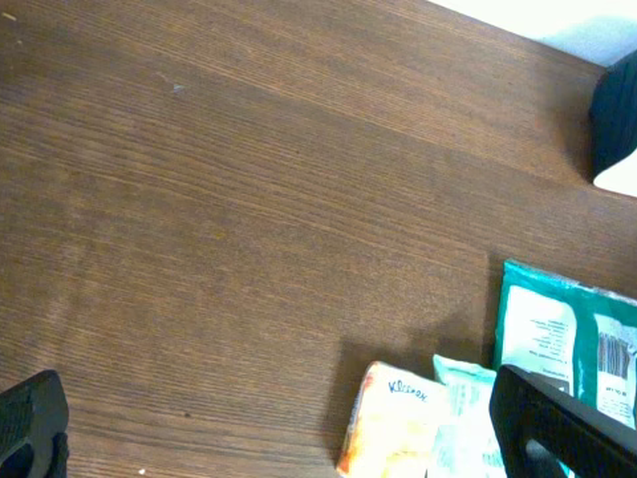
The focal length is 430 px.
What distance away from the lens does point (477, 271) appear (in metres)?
0.364

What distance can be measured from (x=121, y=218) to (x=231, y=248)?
3.09 inches

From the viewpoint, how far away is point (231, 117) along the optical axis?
0.328 meters

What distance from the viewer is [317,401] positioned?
0.980 feet

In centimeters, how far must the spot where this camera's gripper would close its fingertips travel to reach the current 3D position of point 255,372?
20.6

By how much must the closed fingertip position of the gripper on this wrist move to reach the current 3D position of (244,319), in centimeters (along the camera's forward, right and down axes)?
(20.1, -4.2, 2.2)

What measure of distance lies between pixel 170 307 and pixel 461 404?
0.709 feet

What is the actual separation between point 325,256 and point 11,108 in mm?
245

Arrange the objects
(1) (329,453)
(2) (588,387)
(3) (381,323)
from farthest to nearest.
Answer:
1. (2) (588,387)
2. (3) (381,323)
3. (1) (329,453)

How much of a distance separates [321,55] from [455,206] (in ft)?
0.561

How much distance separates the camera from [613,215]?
42.6 cm

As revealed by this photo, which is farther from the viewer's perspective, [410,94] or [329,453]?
[410,94]

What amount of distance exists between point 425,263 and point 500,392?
26.0cm

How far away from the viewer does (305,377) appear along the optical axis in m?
0.300

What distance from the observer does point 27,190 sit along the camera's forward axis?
0.270 meters

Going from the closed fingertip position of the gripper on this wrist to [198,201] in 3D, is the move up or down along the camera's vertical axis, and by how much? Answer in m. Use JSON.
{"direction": "up", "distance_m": 0.061}

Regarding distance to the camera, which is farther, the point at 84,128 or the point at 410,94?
the point at 410,94

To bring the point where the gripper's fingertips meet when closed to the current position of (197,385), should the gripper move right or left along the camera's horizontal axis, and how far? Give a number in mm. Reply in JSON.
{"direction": "left", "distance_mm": 71}

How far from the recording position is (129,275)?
0.278 meters

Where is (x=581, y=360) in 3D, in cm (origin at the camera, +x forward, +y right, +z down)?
(35.6, 20.7, 9.6)

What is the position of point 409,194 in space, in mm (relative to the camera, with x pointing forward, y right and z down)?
(361, 74, -36)

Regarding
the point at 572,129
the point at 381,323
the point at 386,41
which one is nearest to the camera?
the point at 381,323

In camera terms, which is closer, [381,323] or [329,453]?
[329,453]

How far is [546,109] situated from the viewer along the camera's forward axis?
43.1cm

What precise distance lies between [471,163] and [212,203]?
0.228m

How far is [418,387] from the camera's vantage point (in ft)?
0.978

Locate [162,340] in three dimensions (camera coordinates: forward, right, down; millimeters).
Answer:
(276, -103, 67)
